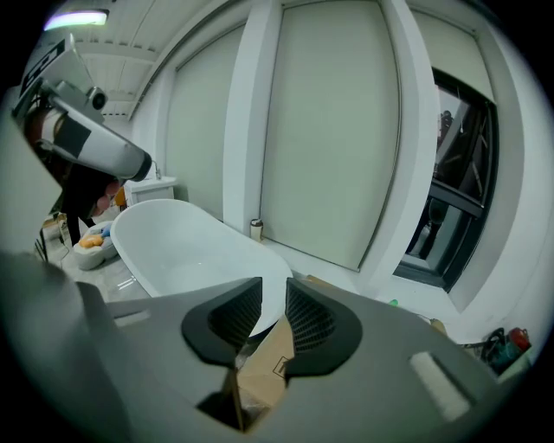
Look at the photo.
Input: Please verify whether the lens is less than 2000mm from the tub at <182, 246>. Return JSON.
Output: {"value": true}
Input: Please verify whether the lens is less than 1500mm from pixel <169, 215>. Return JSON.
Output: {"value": true}
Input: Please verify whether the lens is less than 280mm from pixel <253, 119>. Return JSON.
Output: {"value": false}
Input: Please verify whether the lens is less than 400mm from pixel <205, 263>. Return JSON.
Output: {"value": false}
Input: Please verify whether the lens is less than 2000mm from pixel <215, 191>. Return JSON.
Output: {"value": true}
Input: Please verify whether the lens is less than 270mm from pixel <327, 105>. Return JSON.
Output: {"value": false}
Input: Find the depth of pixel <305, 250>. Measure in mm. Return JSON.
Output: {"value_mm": 914}
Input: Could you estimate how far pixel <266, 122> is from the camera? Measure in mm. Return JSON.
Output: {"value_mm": 764}
